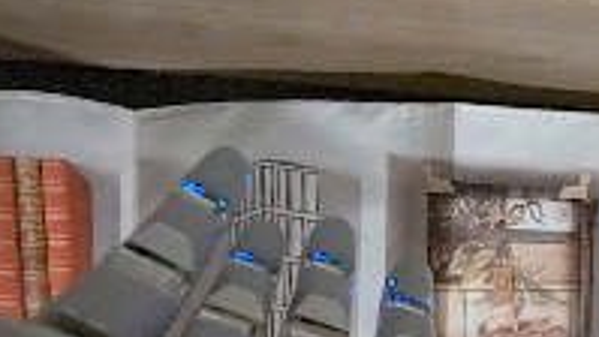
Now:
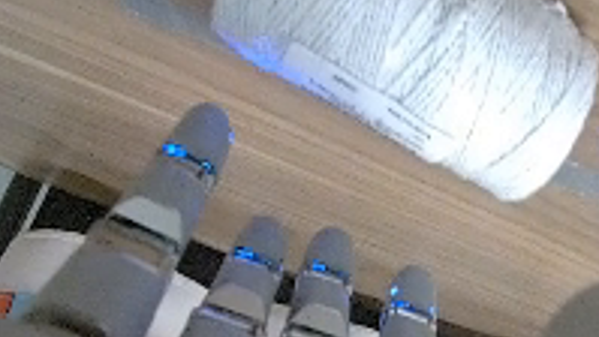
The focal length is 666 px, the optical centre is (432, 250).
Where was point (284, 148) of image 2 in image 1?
out of view
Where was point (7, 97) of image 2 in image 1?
out of view
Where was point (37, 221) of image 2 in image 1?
out of view
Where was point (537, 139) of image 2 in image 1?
out of view
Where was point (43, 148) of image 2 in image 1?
out of view
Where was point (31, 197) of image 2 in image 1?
out of view
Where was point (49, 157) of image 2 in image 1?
out of view
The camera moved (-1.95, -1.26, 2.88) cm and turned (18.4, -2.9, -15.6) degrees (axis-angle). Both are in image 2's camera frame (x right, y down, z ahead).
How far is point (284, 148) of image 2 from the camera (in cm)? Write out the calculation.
In image 1: out of view, so can't triangulate
Depth by eye: about 32.8 cm
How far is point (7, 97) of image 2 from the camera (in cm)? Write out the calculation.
In image 1: out of view, so can't triangulate
Depth by eye: about 38.0 cm
